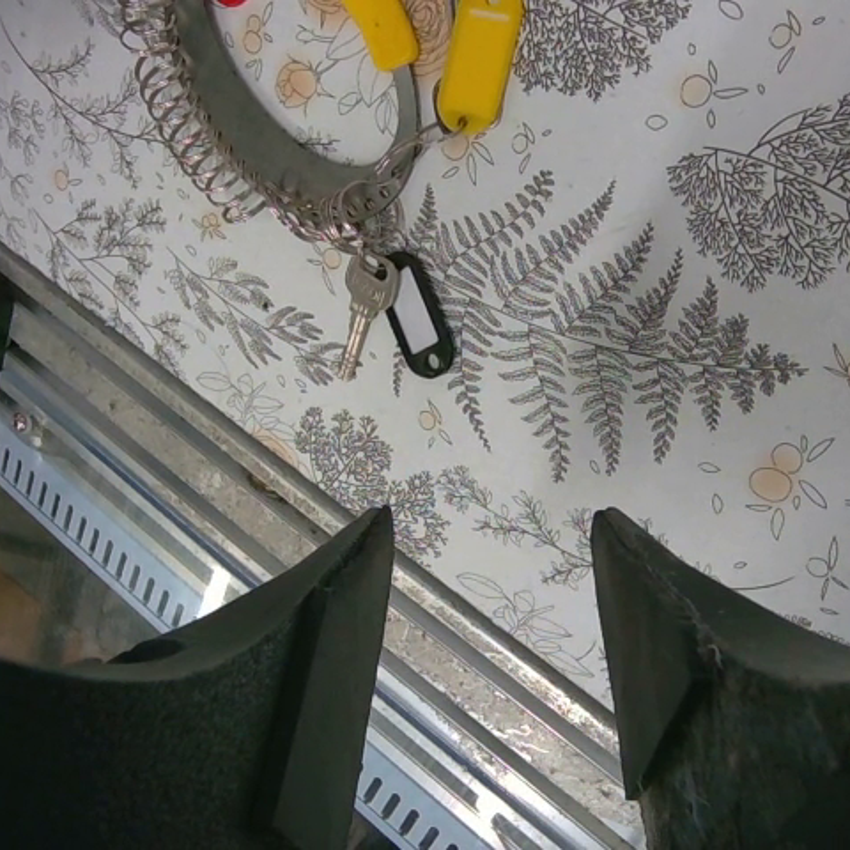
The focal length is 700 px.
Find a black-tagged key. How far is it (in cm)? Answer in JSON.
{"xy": [417, 319], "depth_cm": 25.8}
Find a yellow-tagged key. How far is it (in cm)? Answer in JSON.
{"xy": [487, 25], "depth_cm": 22.1}
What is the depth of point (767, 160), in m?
0.201
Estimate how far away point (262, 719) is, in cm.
6.9
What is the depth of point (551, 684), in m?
0.269
